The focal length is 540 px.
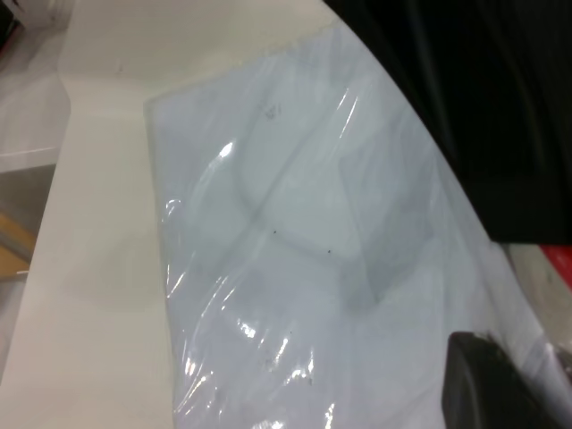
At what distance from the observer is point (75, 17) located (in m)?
0.46

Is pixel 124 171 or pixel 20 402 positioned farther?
pixel 124 171

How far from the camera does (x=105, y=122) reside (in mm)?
387

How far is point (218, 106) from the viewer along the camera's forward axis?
0.36m

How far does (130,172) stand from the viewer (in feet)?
1.17

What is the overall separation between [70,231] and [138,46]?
160 millimetres

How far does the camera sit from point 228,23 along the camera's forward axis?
0.40 meters

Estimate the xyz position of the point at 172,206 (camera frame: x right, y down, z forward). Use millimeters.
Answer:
(-66, -7, 331)

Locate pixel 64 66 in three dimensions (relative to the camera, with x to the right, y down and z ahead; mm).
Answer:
(-171, -121, 433)

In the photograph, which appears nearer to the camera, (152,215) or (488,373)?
(488,373)

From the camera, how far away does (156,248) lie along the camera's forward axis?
1.046 feet

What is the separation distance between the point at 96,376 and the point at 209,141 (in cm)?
15.4

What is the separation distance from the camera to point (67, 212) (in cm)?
35.5

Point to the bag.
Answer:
(295,241)

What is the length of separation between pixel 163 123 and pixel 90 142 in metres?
0.06

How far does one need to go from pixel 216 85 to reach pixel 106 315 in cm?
16.9

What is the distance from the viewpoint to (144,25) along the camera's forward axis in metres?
0.43

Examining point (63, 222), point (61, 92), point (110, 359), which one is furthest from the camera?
point (61, 92)
